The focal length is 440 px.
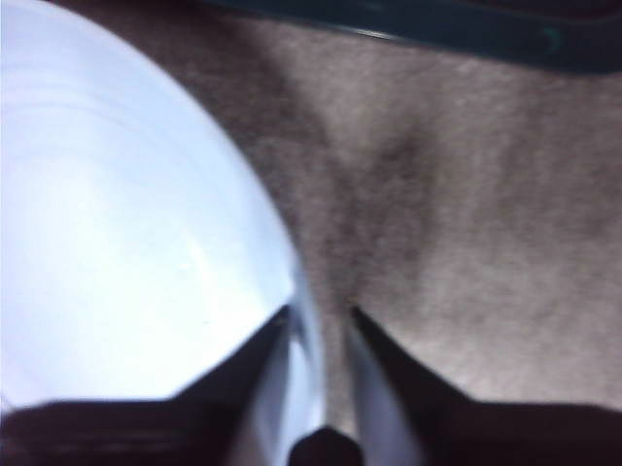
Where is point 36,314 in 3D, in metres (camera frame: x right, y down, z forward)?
(-0.101, 0.030, 0.157)

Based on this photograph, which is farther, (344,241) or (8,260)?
(8,260)

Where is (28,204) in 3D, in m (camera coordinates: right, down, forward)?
(-0.095, -0.009, 0.144)

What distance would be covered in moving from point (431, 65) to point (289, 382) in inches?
3.63

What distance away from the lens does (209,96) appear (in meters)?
0.122

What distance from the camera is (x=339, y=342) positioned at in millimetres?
132

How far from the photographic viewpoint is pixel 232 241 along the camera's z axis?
129mm

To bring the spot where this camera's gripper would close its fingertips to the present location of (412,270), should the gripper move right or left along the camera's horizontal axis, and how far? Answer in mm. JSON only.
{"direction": "right", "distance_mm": 25}

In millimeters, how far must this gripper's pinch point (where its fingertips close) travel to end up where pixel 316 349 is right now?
12

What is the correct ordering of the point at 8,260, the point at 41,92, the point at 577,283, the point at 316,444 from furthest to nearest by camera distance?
the point at 8,260
the point at 41,92
the point at 577,283
the point at 316,444

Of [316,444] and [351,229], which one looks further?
[351,229]

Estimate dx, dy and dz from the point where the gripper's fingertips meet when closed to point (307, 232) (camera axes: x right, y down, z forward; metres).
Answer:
(-0.004, -0.029, 0.002)

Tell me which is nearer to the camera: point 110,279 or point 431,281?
point 431,281

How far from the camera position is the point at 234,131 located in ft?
0.404

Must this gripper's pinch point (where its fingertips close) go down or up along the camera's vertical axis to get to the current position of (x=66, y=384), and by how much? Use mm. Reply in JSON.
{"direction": "down", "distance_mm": 28}

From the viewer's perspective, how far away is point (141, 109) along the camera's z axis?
0.412ft

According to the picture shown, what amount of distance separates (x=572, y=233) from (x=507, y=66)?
0.043 meters

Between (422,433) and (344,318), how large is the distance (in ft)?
0.200

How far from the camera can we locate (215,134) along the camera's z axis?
123 mm

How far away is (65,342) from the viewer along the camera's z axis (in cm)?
15.8

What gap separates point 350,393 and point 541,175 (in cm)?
8.3

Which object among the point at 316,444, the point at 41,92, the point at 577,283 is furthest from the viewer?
the point at 41,92

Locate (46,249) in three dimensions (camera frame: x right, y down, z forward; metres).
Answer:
(-0.092, 0.006, 0.148)

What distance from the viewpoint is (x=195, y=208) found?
129 millimetres

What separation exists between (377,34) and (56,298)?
0.135 m

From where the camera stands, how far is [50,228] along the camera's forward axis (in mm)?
145
